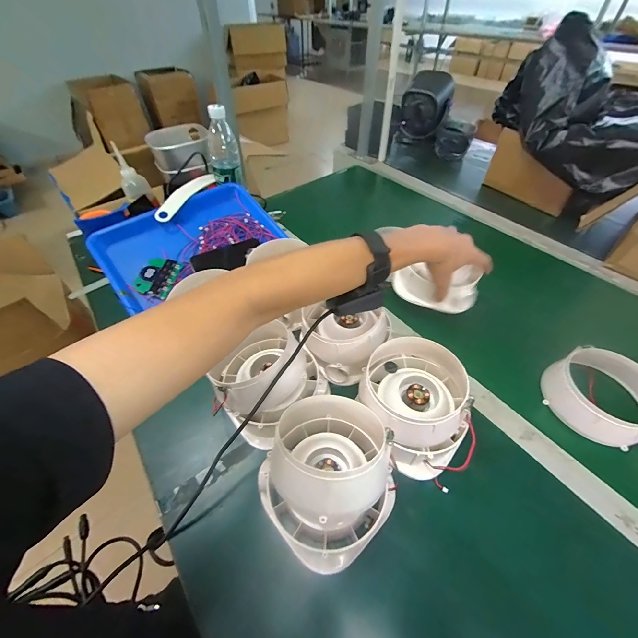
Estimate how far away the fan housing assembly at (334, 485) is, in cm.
32.7
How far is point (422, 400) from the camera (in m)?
0.330
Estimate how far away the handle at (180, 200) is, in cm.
65.9
